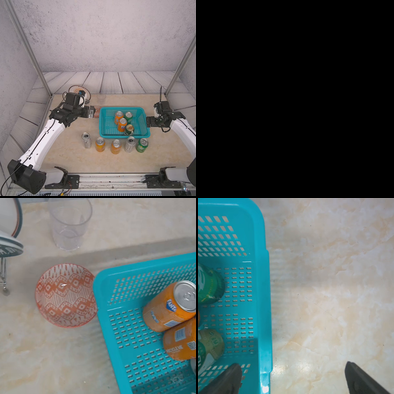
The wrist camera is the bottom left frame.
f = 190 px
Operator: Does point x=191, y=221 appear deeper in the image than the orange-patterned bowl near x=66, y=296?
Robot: yes
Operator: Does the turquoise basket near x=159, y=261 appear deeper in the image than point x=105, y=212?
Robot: no
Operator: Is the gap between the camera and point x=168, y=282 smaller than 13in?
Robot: no
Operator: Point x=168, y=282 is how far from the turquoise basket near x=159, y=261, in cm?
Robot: ~7.8cm
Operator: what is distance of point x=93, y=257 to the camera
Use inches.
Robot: Looks like 17.4in.
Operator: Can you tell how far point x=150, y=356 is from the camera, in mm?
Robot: Depth: 388mm.
